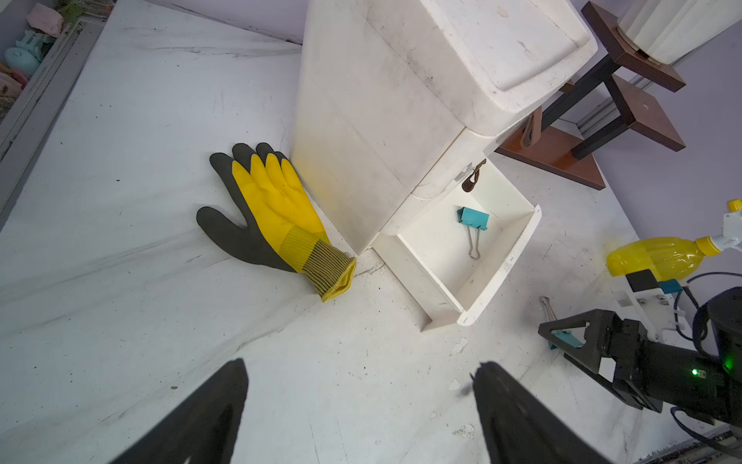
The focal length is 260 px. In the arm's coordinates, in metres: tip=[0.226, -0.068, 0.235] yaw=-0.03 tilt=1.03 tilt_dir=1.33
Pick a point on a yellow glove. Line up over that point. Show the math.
Yellow glove: at (290, 224)
Where the gripper would land: (297, 384)
Error right in the image ≈ -0.034 m
Error up in the image ≈ 0.159 m
Image right, in the arm's axes = (cos(yaw), sin(yaw)) = (cos(-0.03), sin(-0.03)) = (1.000, -0.030)
Image up, in the arm's axes = (-sin(yaw), cos(yaw)) = (0.030, 1.000)
Move = error right × image right + error up × image up = -0.034 × (1.000, -0.030) + 0.159 × (0.030, 1.000) = (-0.029, 0.160) m
Goal = tip + move = (0.226, -0.068) + (-0.029, 0.160) = (0.197, 0.092) m
Length of the move = √((-0.029)² + 0.160²) = 0.163 m
Lined up already (within 0.02 m)? 0.163 ≥ 0.02, so no
